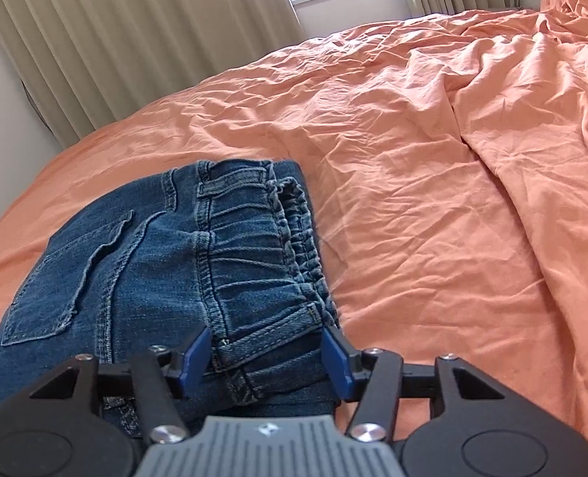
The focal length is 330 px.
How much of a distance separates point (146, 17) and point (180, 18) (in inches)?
6.55

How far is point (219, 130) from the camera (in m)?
0.464

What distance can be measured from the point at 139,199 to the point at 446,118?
11.47 inches

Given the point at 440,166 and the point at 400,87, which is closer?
the point at 440,166

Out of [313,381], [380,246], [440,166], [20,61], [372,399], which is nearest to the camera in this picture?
[372,399]

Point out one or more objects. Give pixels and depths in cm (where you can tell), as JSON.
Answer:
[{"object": "wrinkled orange sheet", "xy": [455, 176], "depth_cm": 23.6}, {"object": "pants", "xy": [147, 277]}]

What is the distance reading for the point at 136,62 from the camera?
1334mm

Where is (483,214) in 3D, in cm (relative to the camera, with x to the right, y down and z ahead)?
(12.4, -1.7, 19.8)

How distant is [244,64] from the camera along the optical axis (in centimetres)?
138.2

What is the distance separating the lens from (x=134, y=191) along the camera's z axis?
27.3 cm

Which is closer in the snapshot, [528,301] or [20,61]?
[528,301]

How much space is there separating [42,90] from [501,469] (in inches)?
82.09

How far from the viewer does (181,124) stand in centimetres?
58.1

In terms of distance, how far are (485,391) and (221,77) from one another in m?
0.918

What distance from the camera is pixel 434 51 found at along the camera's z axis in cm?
48.3

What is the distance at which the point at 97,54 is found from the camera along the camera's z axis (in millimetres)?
1288

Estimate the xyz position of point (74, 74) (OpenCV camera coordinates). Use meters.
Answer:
(-1.098, -0.866, 1.329)

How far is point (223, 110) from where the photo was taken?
1.758 feet
